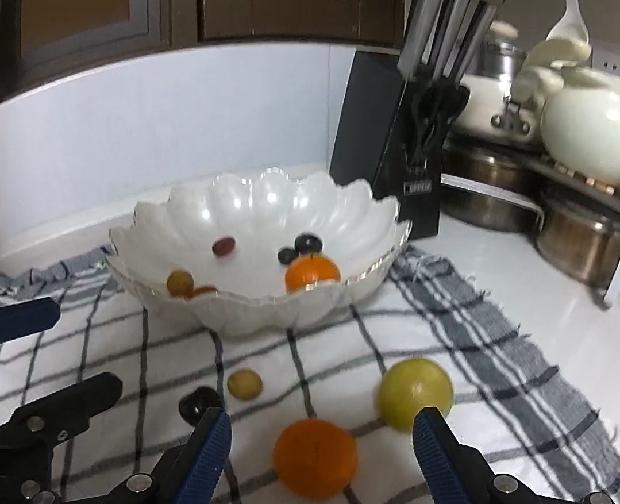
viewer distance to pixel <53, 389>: 22.0 centimeters
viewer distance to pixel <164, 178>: 45.6 centimeters
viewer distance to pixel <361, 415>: 20.7 centimeters
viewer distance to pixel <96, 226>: 42.1 centimeters
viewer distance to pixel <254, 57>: 43.2 centimeters
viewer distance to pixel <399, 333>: 27.8 centimeters
